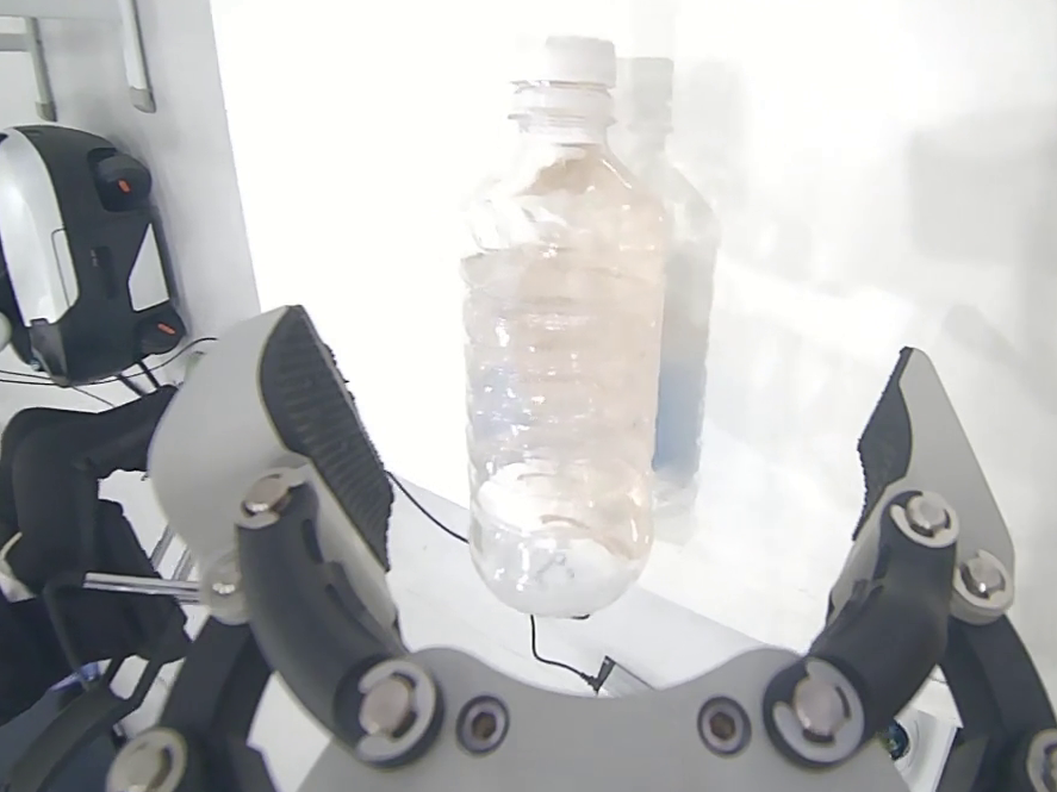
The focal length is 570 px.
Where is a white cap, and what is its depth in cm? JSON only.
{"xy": [565, 58], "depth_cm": 14.6}
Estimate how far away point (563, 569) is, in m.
0.182
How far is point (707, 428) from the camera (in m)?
0.206
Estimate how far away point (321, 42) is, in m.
0.243
